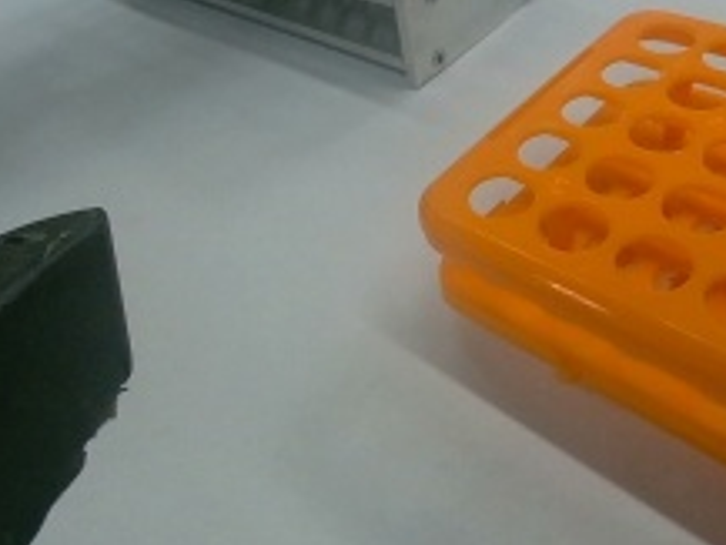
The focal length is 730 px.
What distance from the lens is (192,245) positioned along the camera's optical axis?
0.907ft

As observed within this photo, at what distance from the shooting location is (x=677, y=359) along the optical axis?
0.501ft

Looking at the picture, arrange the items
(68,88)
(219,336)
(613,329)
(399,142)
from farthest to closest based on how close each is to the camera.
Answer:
(68,88), (399,142), (219,336), (613,329)

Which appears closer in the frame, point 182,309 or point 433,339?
point 433,339

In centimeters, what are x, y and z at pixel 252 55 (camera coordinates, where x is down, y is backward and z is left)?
(-10.9, -36.6, 5.5)

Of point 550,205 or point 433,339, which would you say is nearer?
point 550,205

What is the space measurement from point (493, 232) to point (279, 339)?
0.086 m

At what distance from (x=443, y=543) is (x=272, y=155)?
0.584ft

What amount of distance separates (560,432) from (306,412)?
0.073 m

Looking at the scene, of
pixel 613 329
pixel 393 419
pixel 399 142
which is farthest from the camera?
pixel 399 142

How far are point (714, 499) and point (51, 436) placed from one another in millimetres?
157

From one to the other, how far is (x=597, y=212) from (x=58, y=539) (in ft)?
0.548

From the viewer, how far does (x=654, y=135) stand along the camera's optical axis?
0.200m

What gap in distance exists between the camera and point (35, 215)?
309 millimetres

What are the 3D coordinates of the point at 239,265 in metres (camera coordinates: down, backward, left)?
(-0.003, -0.264, 0.043)

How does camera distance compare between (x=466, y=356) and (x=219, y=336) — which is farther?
(x=219, y=336)

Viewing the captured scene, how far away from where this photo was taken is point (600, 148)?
194 millimetres

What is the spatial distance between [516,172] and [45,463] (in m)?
0.148

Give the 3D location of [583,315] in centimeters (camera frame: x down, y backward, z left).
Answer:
(1.0, -16.8, -5.2)

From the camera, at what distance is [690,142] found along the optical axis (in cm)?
19.0

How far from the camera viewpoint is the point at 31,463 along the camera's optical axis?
0.246ft

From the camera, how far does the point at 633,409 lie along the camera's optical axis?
0.582 feet

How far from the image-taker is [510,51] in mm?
324
